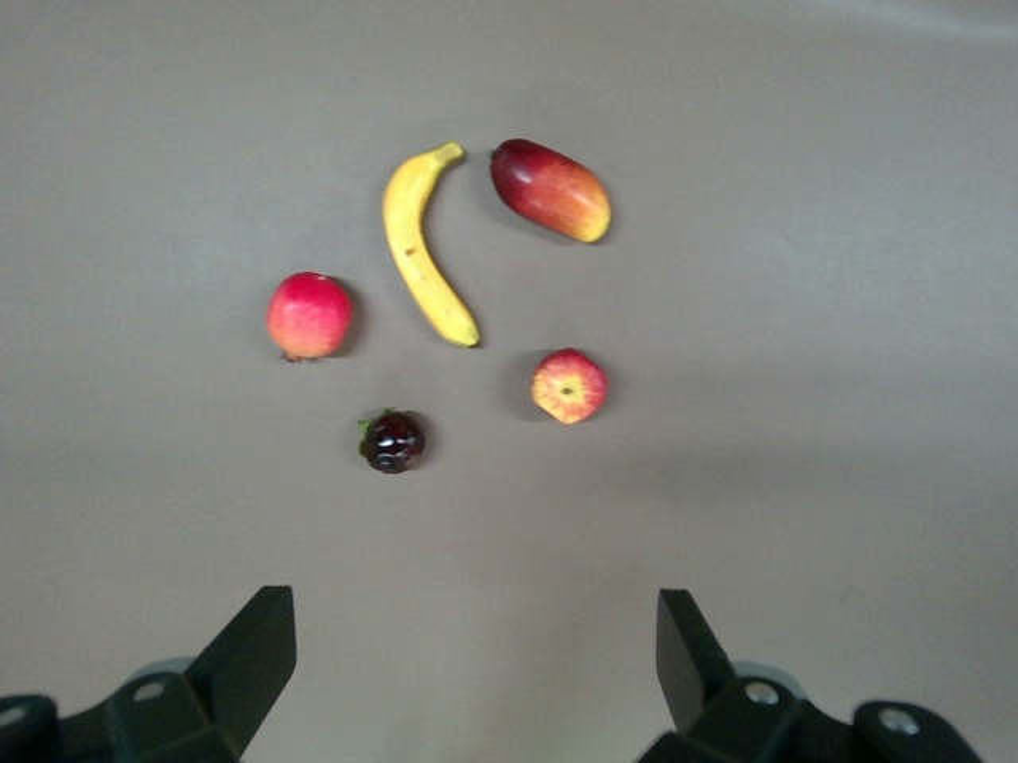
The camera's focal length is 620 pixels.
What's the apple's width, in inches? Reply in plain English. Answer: The apple: about 2.7 inches.
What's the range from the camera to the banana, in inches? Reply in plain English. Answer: 22.4 inches or so.
